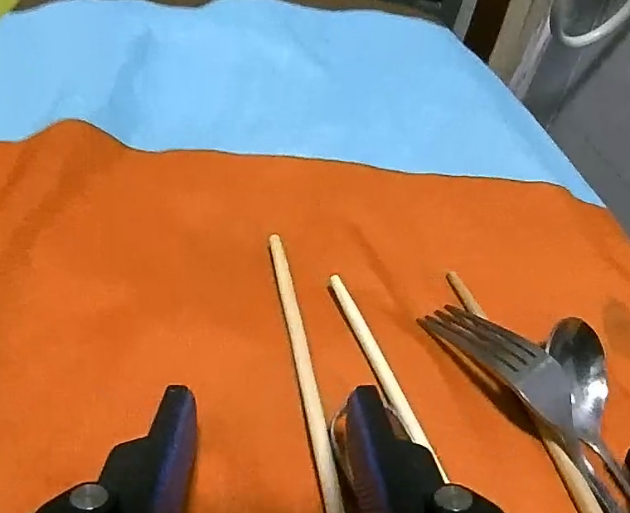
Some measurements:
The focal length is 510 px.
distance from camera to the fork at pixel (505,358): 16.1cm.
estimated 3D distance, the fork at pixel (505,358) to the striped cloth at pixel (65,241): 15.4cm.
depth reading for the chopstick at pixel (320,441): 13.7cm.
